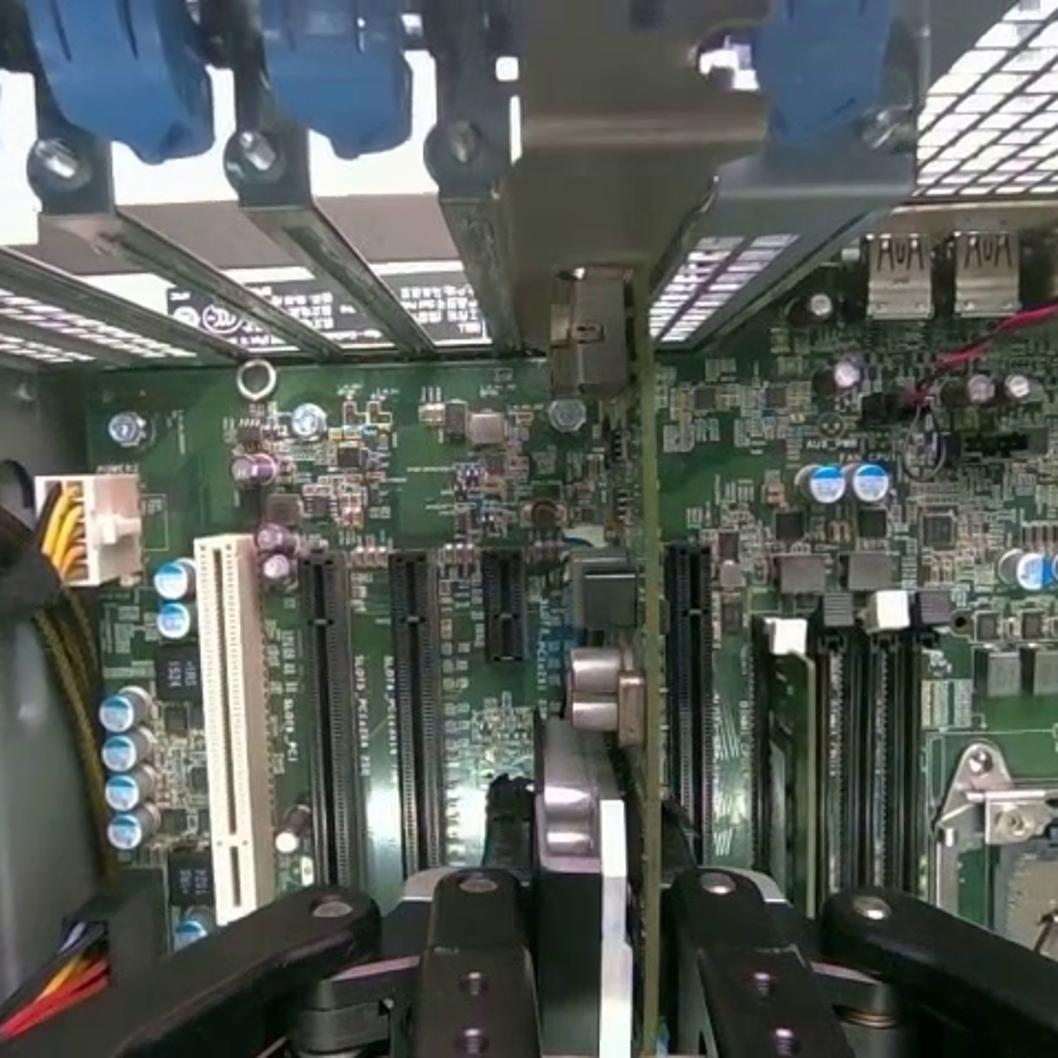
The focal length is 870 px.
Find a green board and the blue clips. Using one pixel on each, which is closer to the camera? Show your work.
Green board: pixel (926, 571), depth ≈ 19.6 cm
Blue clips: pixel (109, 65), depth ≈ 7.3 cm
Depths: 7.3 < 19.6
Closer to the camera: blue clips
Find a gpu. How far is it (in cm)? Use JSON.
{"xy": [600, 684], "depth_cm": 12.4}
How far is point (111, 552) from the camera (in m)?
0.18
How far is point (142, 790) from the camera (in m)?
0.20
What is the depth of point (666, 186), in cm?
9.0
